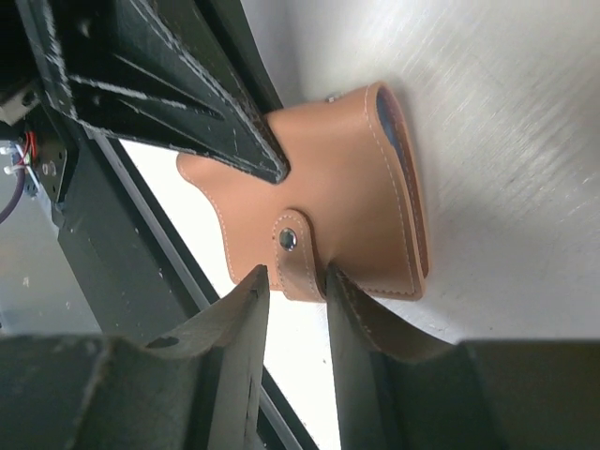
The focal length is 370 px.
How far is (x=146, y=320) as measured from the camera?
275mm

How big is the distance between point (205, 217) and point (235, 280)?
0.045 meters

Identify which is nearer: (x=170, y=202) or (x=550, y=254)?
(x=550, y=254)

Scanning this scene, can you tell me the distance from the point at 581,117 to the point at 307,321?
13.0 cm

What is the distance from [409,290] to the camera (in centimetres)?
12.6

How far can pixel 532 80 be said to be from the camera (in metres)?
0.105

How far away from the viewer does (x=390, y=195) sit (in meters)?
0.116

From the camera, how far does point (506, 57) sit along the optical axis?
0.353 feet

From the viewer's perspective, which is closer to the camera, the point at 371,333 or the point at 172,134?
the point at 371,333

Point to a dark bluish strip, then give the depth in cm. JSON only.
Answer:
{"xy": [386, 116], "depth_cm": 11.2}

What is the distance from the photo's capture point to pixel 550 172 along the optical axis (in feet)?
0.346

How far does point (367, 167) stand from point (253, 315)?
0.191ft

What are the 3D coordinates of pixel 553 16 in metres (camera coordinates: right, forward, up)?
(0.069, 0.099, 0.059)

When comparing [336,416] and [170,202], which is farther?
[170,202]

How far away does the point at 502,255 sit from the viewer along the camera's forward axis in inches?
4.61

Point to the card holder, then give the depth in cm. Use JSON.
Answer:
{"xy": [347, 179], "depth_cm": 12.4}

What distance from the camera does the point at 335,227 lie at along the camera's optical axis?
0.445 ft

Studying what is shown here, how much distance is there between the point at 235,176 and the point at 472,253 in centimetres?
9.8

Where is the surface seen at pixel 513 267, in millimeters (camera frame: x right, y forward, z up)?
(68, 116, -12)
